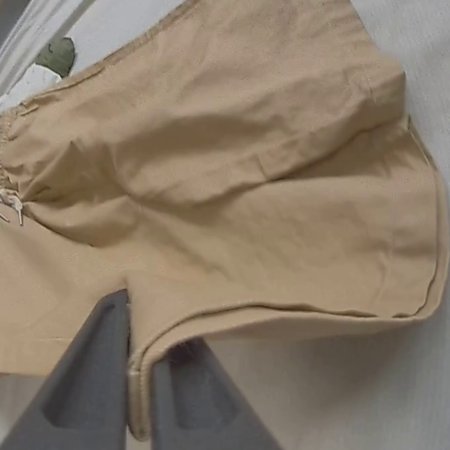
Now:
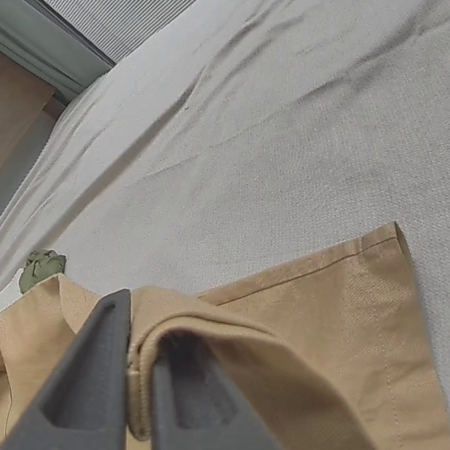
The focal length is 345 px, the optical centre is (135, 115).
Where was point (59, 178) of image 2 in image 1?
[54, 8]
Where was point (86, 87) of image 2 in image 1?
out of view
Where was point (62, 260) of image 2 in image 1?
[71, 42]
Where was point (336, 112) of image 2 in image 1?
out of view
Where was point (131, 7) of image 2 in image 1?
out of view
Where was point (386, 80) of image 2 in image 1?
out of view
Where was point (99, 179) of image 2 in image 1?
out of view
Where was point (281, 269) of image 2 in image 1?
out of view
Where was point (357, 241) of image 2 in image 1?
out of view
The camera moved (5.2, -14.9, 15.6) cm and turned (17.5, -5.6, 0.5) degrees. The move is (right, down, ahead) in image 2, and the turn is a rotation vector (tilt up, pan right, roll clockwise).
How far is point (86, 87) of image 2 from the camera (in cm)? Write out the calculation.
Same point in image 1: out of view, so can't triangulate
Depth by eye ≈ 135.5 cm
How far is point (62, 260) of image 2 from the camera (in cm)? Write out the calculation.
Same point in image 1: (71, 42)
Lens distortion: too large to triangulate
Depth by eye ≈ 46.8 cm
